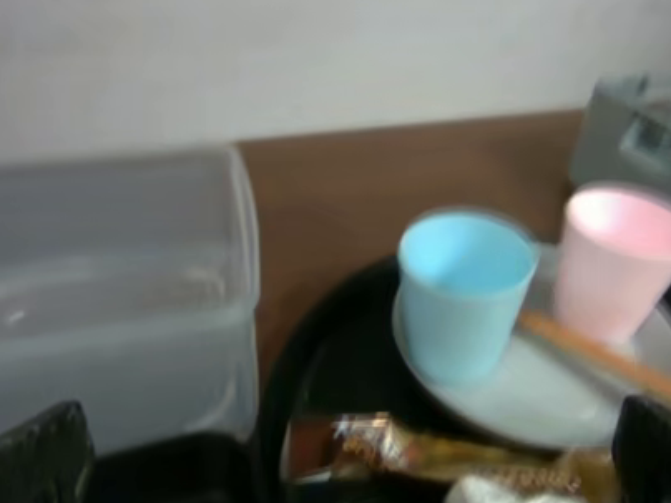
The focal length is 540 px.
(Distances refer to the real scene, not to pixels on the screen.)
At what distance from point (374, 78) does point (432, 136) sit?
9.8 cm

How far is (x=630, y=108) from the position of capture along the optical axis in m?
0.473

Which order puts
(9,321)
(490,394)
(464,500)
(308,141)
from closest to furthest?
(464,500) → (490,394) → (9,321) → (308,141)

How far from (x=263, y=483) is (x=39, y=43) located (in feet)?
1.564

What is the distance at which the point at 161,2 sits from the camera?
527 millimetres

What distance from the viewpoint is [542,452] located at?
284 millimetres

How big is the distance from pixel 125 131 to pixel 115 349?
0.417m

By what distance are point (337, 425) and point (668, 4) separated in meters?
0.711

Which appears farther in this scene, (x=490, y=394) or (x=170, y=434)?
(x=490, y=394)

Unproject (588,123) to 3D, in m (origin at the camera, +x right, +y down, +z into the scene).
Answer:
(0.254, -0.128, 0.526)

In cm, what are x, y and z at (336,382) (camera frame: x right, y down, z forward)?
(0.1, 8.2, 34.1)

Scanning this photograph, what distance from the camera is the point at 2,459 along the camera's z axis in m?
0.075

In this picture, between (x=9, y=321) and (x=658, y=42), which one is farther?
(x=658, y=42)

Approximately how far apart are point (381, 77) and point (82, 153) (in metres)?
0.345

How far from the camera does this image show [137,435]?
297 millimetres

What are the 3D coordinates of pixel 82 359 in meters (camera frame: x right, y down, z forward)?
(-0.109, 0.046, 0.236)

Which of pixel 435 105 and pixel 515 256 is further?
pixel 435 105

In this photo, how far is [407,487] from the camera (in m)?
0.265

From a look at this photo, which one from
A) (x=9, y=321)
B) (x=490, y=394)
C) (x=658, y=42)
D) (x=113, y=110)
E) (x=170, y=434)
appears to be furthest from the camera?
(x=658, y=42)

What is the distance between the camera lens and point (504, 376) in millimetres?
340

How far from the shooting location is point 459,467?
0.889 feet

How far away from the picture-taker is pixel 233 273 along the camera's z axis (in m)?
0.417
